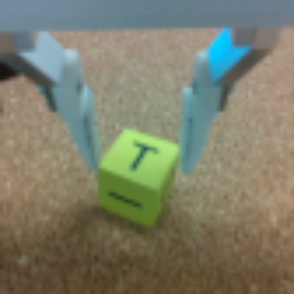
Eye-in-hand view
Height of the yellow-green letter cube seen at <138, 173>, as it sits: 1.4 inches
